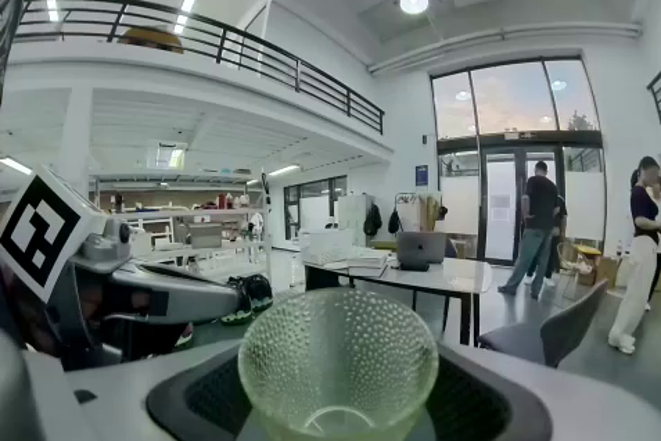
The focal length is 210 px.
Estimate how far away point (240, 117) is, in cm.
240.5
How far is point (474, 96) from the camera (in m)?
3.618
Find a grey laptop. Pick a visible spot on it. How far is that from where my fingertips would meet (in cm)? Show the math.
Where the fingertips would meet: pixel (326, 341), depth ≈ 10.7 cm
Grey laptop: pixel (419, 250), depth ≈ 125.6 cm
Ahead = object depth − fingertip depth = 125.6 − 10.7 = 114.9 cm
Right of the fingertips ≈ 50.0 cm
Down from the fingertips ≈ -0.6 cm
Distance = √(ahead² + right² + down²) = √(114.9² + 50.0² + (-0.6)²) = 125.3 cm
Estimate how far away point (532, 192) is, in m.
1.992
